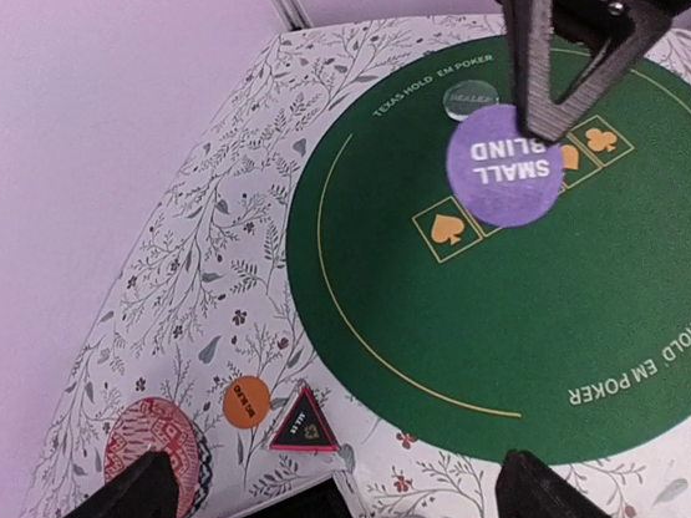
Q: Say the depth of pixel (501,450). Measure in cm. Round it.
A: 26 centimetres
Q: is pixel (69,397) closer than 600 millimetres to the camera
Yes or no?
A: yes
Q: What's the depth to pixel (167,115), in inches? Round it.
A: 21 inches
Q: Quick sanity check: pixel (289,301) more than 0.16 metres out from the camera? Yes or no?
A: yes
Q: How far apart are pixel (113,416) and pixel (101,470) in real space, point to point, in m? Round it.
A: 0.06 metres
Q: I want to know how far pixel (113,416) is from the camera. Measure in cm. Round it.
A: 40 centimetres
